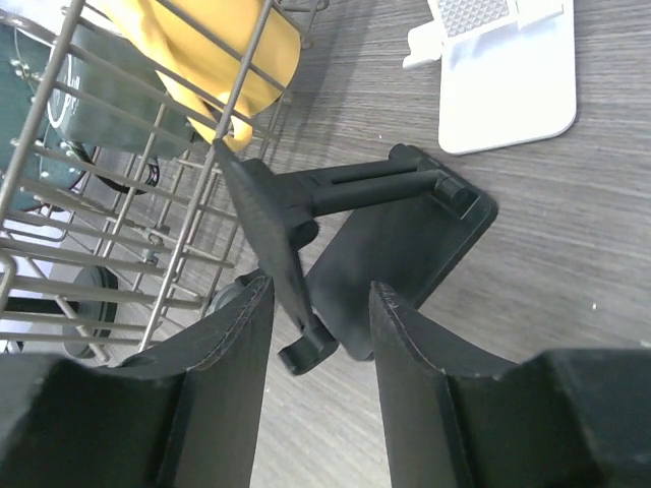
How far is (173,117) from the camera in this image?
30.4 centimetres

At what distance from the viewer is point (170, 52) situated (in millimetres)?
205

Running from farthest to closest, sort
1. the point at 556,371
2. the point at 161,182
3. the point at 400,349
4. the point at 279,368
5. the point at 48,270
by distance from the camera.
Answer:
1. the point at 48,270
2. the point at 161,182
3. the point at 279,368
4. the point at 400,349
5. the point at 556,371

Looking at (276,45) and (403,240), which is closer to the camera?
(403,240)

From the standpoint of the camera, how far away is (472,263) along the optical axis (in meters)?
0.201

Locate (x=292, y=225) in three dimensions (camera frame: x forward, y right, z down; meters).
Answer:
(0.130, -0.011, -0.006)

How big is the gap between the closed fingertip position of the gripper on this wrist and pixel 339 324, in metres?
0.092

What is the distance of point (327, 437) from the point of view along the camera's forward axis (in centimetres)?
23.1

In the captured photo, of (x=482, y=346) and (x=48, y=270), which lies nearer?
(x=482, y=346)

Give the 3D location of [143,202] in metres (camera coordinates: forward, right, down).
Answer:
(0.447, -0.207, -0.046)

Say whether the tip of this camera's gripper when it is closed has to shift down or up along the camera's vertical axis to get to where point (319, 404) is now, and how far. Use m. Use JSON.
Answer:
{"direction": "down", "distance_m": 0.079}

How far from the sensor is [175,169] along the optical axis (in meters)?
0.417

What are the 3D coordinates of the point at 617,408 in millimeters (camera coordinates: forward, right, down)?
(31, 23, 13)

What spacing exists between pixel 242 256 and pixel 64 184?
0.312m

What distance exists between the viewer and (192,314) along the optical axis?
34.3 cm

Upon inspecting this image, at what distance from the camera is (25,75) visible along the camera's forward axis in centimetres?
44.0

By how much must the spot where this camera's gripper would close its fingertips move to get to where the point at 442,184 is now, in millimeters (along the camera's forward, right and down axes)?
(42, 59, -47)

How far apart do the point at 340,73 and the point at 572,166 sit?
0.175m

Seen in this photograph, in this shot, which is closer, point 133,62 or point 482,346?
point 482,346

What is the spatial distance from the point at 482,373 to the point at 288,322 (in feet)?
0.699

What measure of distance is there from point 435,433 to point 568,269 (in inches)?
5.71

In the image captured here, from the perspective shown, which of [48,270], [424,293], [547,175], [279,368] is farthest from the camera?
[48,270]

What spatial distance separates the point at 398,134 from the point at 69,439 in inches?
9.31

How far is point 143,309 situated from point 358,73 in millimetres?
301

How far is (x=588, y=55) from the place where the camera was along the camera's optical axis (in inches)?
7.34

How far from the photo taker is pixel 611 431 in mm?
30

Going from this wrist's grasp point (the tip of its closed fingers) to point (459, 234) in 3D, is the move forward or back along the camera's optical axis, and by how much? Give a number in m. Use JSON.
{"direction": "forward", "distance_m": 0.051}
